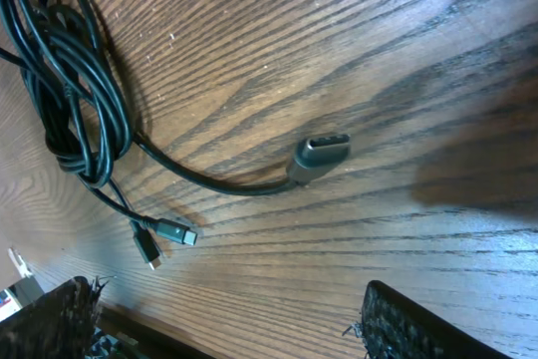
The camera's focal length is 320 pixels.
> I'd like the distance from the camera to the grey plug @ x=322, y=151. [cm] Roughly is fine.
11 centimetres.
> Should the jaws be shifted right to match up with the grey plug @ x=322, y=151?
Yes.
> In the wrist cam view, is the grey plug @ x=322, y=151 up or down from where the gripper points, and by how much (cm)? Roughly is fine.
Up by 3 centimetres.
